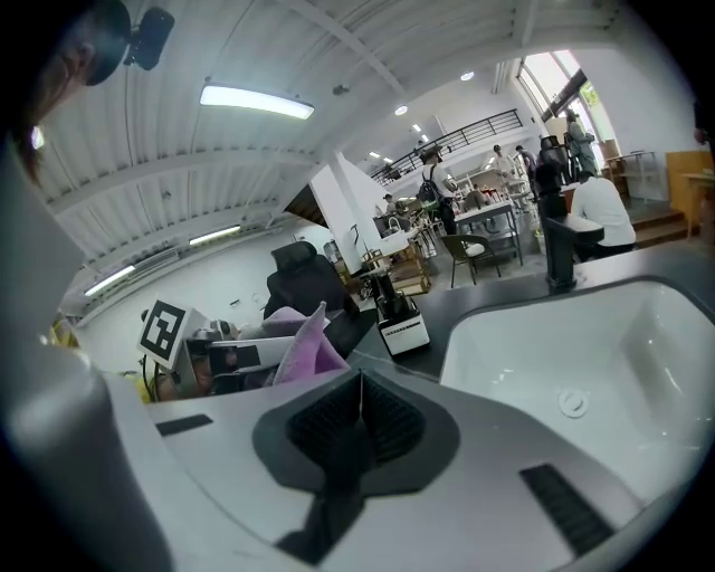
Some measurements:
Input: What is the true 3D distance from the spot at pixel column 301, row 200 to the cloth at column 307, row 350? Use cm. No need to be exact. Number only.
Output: 468
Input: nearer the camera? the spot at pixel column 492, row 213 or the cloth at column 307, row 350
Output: cloth at column 307, row 350
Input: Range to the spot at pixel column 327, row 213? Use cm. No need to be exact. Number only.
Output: 338
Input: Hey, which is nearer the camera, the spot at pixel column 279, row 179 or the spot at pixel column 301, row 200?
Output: spot at pixel column 279, row 179
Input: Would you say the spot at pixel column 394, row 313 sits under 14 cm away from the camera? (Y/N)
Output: N
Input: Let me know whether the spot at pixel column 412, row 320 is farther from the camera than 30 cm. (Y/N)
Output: N
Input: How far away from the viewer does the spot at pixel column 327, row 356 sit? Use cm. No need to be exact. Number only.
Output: 18
